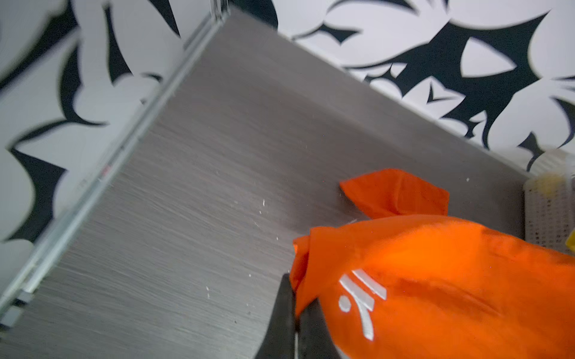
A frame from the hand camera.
Distance from camera: which is greater, the spot at (69, 60) or the spot at (367, 88)?

The spot at (367, 88)

Distance from camera: which is greater, the spot at (342, 77) or the spot at (496, 11)?

The spot at (342, 77)

Could you estimate how far the spot at (315, 199) is from the camera?

~41.2 centimeters

What's the distance to the spot at (181, 22) from the camera position?

~43.3 centimeters

Check whether the distance from the camera to the spot at (318, 200) exceeds 90 centimeters. Return a boolean.

False

Distance, the spot at (496, 11) to the spot at (69, 60)?

~68.4 centimeters

